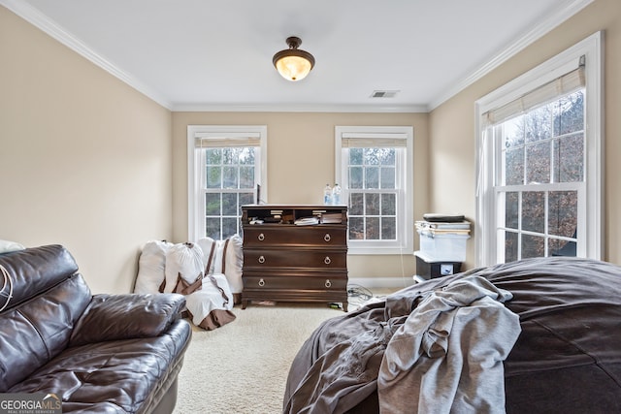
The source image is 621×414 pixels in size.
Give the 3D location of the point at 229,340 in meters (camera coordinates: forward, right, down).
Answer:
(2.34, -0.73, 1.20)

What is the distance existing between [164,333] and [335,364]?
117cm

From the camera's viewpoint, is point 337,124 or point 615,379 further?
point 337,124

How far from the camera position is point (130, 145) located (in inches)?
110

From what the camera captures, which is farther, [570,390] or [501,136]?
[501,136]

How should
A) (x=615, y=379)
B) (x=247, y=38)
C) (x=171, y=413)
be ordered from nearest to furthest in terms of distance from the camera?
1. (x=615, y=379)
2. (x=171, y=413)
3. (x=247, y=38)

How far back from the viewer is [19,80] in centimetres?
172

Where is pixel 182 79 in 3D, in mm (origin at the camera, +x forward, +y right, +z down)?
(2783, -1364, -1369)

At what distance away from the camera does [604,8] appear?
1523mm

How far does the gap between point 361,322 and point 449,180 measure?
2.59m

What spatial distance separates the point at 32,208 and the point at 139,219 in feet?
3.71

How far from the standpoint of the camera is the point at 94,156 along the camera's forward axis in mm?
2314

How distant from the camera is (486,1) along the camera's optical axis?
1.68 metres

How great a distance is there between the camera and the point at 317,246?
299cm

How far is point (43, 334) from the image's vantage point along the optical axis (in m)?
1.35

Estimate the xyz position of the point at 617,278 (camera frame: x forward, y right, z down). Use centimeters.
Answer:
(83, 98, 23)

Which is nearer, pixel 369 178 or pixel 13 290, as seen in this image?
pixel 13 290

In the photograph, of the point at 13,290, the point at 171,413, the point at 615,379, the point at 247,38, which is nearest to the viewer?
the point at 615,379

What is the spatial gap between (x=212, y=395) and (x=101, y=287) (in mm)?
1556

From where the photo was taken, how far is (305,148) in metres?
3.60

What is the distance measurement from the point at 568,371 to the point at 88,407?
1.61 metres

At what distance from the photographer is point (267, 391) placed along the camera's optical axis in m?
1.73

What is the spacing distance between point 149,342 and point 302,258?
1763mm
